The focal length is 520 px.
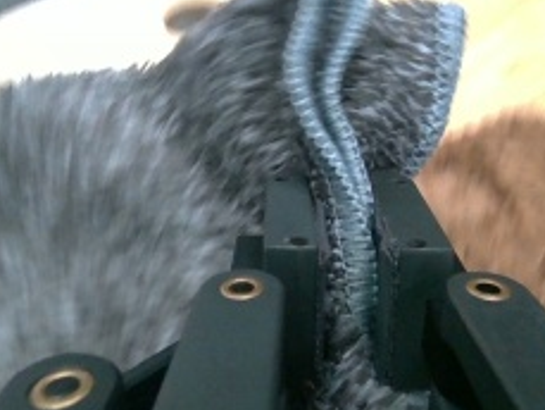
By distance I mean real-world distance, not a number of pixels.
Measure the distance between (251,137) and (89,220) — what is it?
0.042 m

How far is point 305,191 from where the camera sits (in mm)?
99

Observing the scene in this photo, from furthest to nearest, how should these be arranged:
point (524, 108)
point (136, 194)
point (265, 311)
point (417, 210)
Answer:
point (524, 108) > point (136, 194) > point (417, 210) > point (265, 311)

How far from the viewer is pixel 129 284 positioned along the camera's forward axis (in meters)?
0.110

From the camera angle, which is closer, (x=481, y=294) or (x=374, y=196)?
(x=481, y=294)

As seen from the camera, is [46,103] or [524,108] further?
[524,108]

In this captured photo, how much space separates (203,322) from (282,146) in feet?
0.156

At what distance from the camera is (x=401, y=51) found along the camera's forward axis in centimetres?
10.6

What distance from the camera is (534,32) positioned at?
39.7 cm

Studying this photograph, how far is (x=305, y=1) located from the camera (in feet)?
0.334

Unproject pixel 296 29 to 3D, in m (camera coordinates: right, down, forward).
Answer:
(0.005, -0.034, 0.102)

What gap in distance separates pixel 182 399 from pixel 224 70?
74 mm

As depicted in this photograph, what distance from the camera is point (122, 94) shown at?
0.129m

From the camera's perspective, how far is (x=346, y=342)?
0.296 feet

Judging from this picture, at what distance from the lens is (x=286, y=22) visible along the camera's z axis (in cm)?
10.3

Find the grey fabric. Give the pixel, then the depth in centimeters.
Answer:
(58, 256), 11.6 centimeters

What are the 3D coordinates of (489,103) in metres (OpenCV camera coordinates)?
(0.151, -0.070, 0.351)

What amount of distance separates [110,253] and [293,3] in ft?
0.214
